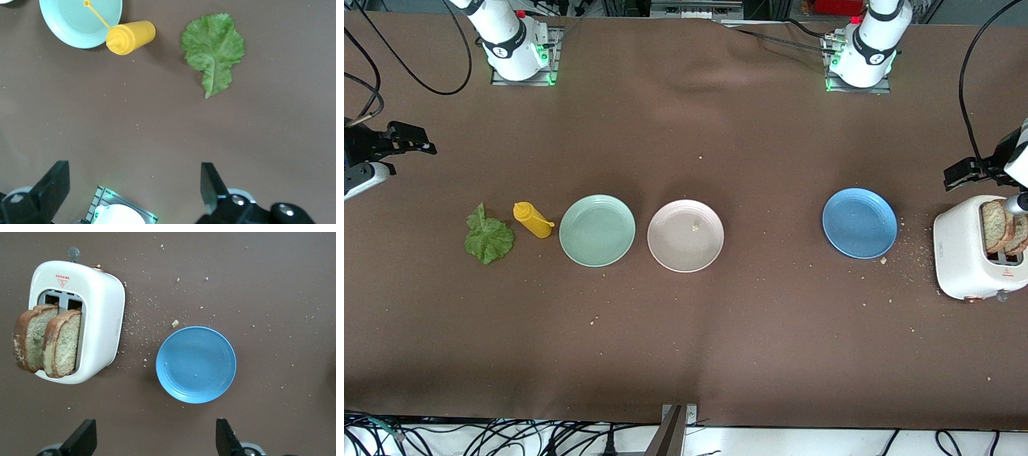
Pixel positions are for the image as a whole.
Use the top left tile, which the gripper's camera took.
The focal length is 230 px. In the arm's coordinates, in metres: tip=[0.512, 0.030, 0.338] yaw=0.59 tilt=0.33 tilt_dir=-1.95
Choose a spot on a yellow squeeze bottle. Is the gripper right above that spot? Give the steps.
Yellow squeeze bottle: at (133, 37)
Where the gripper would land: (188, 67)
Error right in the image ≈ -0.074 m
Error up in the image ≈ 0.075 m
Image right, in the arm's axes = (cos(yaw), sin(yaw)) = (cos(0.59), sin(0.59)) = (0.831, 0.556)
Image up, in the arm's axes = (-sin(yaw), cos(yaw)) = (-0.556, 0.831)
Move = error right × image right + error up × image up = -0.074 × (0.831, 0.556) + 0.075 × (-0.556, 0.831) = (-0.103, 0.021) m
Goal = tip + move = (0.512, 0.030) + (-0.103, 0.021) = (0.409, 0.051) m
Distance to move = √((-0.103)² + 0.021²) = 0.105 m
Lined up (within 0.02 m)? 0.105 ≥ 0.02, so no
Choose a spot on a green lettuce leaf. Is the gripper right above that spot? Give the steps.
Green lettuce leaf: at (212, 49)
Where the gripper would land: (188, 67)
Error right in the image ≈ 0.048 m
Error up in the image ≈ 0.041 m
Image right, in the arm's axes = (cos(yaw), sin(yaw)) = (cos(0.59), sin(0.59)) = (0.831, 0.556)
Image up, in the arm's axes = (-sin(yaw), cos(yaw)) = (-0.556, 0.831)
Move = error right × image right + error up × image up = 0.048 × (0.831, 0.556) + 0.041 × (-0.556, 0.831) = (0.017, 0.061) m
Goal = tip + move = (0.512, 0.030) + (0.017, 0.061) = (0.529, 0.091) m
Distance to move = √(0.017² + 0.061²) = 0.063 m
Lined up (within 0.02 m)? 0.063 ≥ 0.02, so no
